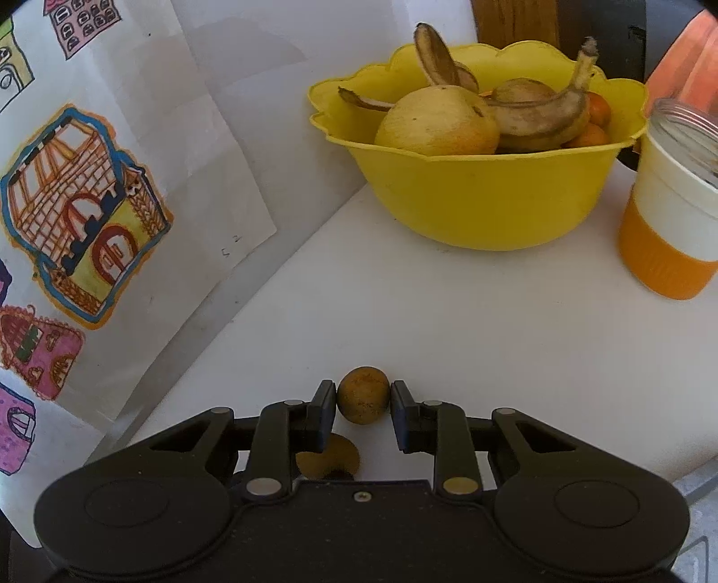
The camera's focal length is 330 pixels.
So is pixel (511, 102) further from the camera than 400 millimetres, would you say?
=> no
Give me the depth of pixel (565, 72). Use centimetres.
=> 16.8 centimetres
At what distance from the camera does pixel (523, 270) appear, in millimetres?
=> 189 millimetres
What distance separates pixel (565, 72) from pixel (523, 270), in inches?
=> 6.4 inches
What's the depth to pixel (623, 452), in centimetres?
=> 11.6 centimetres
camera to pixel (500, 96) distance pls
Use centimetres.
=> 17.1 centimetres
